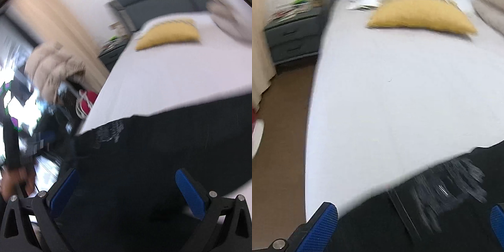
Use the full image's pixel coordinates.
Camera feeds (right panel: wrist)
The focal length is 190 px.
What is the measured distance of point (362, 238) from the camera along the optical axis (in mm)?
163

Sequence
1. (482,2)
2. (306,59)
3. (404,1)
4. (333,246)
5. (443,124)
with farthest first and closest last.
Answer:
1. (306,59)
2. (482,2)
3. (404,1)
4. (443,124)
5. (333,246)

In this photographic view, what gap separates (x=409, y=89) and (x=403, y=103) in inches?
1.51

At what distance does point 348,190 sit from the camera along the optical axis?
195 mm

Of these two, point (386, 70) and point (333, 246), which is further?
point (386, 70)

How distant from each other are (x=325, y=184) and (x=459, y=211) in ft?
0.51

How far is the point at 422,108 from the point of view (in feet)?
0.91

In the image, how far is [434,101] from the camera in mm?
292

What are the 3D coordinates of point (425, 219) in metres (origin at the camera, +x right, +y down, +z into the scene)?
(0.047, 0.096, 0.172)

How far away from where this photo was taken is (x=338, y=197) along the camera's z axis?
0.625 ft

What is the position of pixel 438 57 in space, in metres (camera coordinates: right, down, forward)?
(0.135, -0.167, 0.405)

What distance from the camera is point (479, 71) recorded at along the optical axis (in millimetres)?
375

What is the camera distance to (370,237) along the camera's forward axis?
0.16 meters

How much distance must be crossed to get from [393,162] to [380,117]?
77mm

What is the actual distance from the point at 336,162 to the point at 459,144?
0.16 m

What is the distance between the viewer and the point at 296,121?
1.15 m

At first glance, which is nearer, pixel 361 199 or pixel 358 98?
pixel 361 199
